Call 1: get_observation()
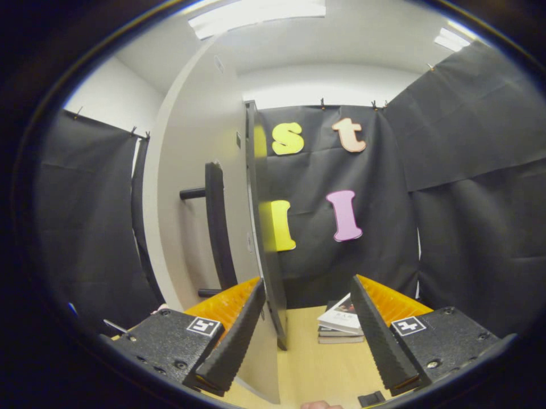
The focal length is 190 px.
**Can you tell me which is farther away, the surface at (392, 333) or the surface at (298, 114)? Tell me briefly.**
It would be the surface at (298, 114).

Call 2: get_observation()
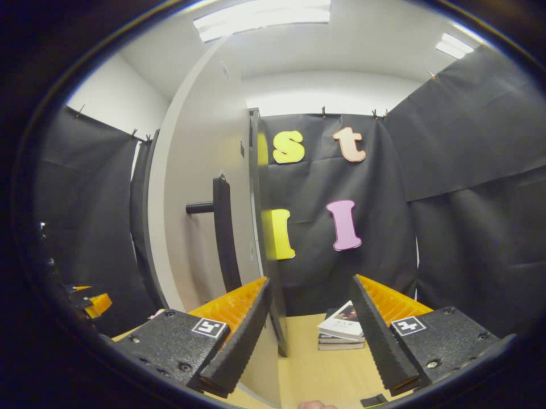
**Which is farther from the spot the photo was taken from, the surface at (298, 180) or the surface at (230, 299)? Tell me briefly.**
The surface at (298, 180) is the farther one.

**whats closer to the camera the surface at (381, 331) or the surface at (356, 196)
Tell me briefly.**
The surface at (381, 331) is closer.

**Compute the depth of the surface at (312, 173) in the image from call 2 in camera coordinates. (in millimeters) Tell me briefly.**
989 mm from the camera.

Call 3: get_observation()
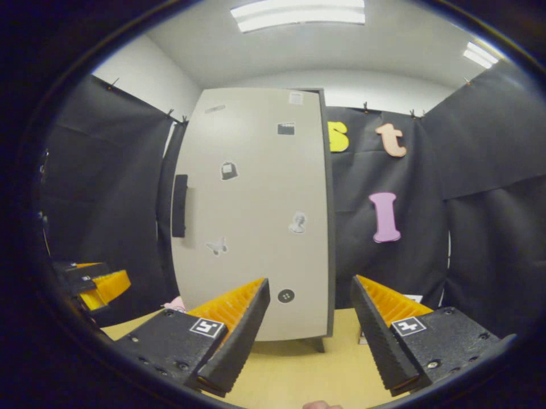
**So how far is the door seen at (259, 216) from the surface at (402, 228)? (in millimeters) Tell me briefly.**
The distance is about 757 mm.

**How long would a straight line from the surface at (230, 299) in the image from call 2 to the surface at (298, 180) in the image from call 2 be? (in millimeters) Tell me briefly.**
I'd say 909 mm.

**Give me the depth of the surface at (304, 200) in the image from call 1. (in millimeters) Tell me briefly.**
About 952 mm from the camera.

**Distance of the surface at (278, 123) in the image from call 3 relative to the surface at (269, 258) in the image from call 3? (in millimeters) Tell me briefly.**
Straight line: 296 mm.

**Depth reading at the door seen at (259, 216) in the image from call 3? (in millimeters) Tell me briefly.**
Approximately 312 mm.

